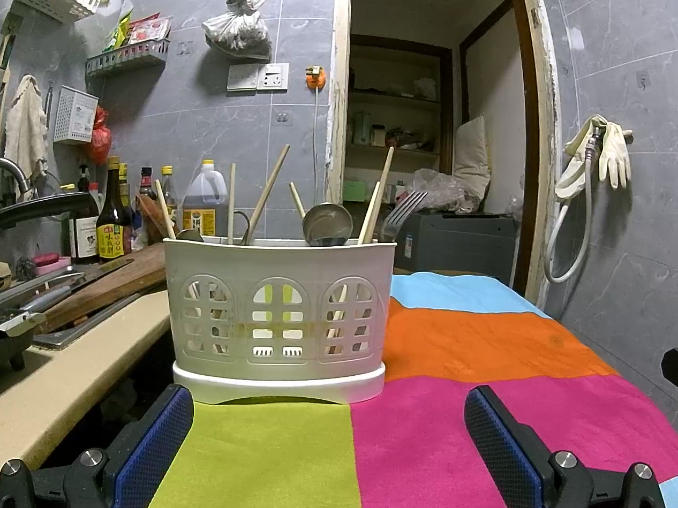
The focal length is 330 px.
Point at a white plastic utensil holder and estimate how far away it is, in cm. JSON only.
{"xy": [279, 318], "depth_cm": 23.4}
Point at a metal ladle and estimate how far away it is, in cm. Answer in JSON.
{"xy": [326, 224], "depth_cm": 26.9}
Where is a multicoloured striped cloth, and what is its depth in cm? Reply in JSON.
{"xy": [458, 339], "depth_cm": 38.1}
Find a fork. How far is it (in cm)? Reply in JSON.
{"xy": [402, 211], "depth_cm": 143.9}
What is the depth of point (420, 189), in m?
1.38
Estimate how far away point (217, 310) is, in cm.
23.0
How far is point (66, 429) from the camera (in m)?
0.18
